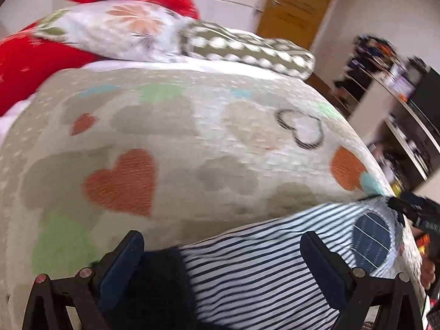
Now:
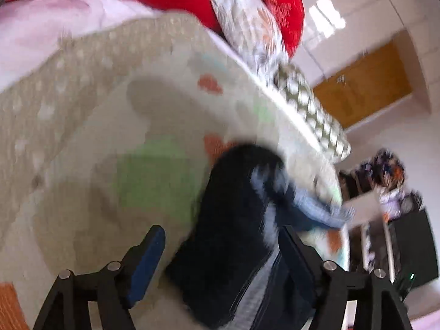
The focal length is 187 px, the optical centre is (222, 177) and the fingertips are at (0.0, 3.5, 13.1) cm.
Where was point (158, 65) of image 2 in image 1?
[38, 147]
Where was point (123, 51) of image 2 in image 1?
[11, 162]
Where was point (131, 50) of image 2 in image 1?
[17, 154]
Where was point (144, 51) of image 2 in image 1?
[26, 144]
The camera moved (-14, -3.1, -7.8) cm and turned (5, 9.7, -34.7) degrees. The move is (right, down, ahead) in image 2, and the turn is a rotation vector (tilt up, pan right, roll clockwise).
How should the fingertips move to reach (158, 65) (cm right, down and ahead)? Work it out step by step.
Same point in image 1: (38, 147)
Lens distortion: too large to triangulate
Depth by eye: about 21.3 cm
Right of the camera: about -8.8 cm
Down from the camera: about -15.4 cm
From the fingertips = (right, down, depth) - fingertips = (-8.8, -15.4, 21.3) - (0.0, 3.5, 13.1) = (-8.8, -18.9, 8.2) cm
Between the fingers? no
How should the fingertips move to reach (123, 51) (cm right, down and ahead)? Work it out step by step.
Same point in image 1: (11, 162)
Lens distortion: too large to triangulate
Depth by eye: about 17.4 cm
Right of the camera: about -12.7 cm
Down from the camera: about -16.1 cm
From the fingertips = (right, down, depth) - fingertips = (-12.7, -16.1, 17.4) - (0.0, 3.5, 13.1) = (-12.7, -19.6, 4.3) cm
Between the fingers? no
